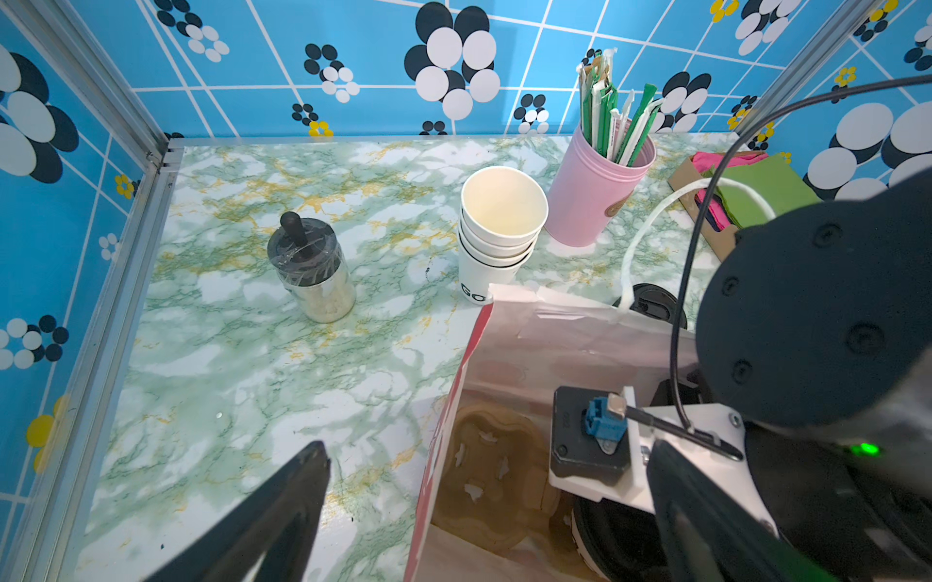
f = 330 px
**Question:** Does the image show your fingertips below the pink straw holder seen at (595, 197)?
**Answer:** Yes.

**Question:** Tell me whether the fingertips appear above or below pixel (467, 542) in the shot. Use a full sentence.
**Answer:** The fingertips appear above pixel (467, 542) in the shot.

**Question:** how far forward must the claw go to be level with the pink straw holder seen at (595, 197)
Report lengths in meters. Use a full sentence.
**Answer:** Depth-wise, along the approach, the pink straw holder seen at (595, 197) lies in front of the fingers by 0.365 m.

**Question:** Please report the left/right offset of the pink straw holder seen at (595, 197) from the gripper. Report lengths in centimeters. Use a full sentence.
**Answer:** With respect to the gripper tips, the lateral displacement of the pink straw holder seen at (595, 197) is 15.1 cm right.

